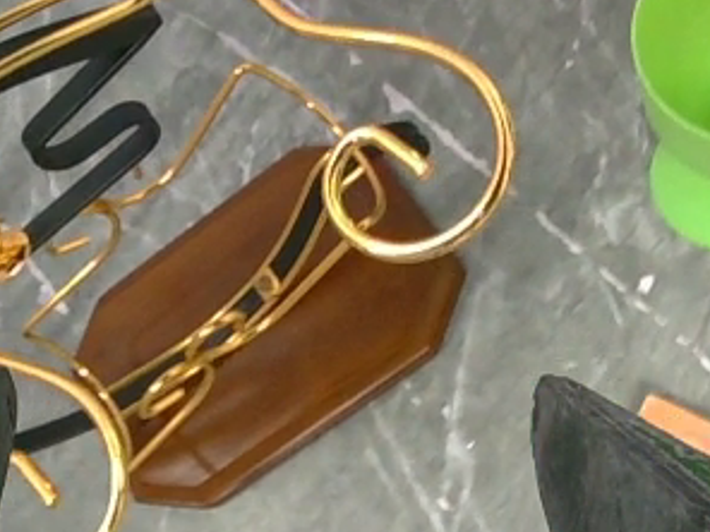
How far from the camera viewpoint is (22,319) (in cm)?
56.0

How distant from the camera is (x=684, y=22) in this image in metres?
0.36

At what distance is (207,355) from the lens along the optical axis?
0.49m

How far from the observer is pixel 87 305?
548mm

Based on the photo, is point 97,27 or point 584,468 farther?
point 97,27

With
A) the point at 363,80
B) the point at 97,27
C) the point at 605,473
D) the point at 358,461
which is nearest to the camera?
the point at 605,473

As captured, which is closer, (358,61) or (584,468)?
(584,468)

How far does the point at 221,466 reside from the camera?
1.609 ft

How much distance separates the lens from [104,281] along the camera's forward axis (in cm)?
54.8

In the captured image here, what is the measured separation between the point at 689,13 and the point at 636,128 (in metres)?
0.13

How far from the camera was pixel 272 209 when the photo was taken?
513mm

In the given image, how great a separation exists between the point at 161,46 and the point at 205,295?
16.7cm

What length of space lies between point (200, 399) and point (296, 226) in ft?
0.36

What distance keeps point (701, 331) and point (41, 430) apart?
12.65 inches

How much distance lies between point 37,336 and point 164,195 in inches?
4.39

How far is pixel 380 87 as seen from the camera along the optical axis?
524 mm

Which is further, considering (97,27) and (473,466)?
(473,466)

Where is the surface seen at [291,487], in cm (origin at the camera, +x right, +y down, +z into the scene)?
(-3.4, 11.6, 49.0)

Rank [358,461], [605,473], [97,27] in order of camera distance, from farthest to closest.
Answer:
[358,461]
[97,27]
[605,473]

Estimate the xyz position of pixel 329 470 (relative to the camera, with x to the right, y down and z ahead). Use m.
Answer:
(-0.014, 0.106, 0.486)

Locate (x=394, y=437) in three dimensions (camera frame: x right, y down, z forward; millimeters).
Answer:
(19, 87, 481)

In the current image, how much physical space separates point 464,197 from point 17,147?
29.0 centimetres

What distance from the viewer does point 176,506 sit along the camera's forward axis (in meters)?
0.51
